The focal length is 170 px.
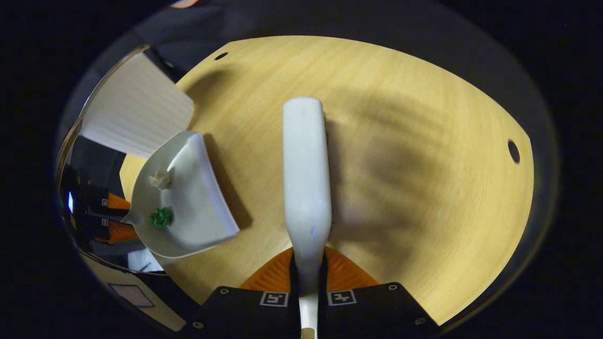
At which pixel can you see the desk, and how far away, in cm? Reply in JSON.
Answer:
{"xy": [428, 165], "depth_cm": 15.1}

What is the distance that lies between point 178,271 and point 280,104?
356mm

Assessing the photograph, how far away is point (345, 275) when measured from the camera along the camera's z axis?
0.275ft

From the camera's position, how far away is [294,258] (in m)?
0.110

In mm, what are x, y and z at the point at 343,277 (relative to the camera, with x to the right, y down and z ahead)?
(26, 75, 82)

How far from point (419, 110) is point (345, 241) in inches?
8.06

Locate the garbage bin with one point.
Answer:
(138,107)

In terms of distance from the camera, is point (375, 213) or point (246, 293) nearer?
point (246, 293)

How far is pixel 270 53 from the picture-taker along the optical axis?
0.264 meters

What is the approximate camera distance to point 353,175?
0.168 m

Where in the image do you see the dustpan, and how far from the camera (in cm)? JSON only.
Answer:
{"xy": [185, 196], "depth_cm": 20.9}

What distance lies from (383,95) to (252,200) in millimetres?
224

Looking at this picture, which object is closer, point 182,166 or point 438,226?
point 438,226

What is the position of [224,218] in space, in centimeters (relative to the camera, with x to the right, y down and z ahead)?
(-9.7, 6.9, 18.7)

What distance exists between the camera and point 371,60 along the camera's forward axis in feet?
0.680

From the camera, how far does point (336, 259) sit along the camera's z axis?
10.3 cm

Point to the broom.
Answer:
[306,181]

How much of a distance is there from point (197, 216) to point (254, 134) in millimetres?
153

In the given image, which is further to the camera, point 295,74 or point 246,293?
point 295,74

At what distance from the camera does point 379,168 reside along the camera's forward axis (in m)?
0.163

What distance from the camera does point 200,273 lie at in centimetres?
17.1
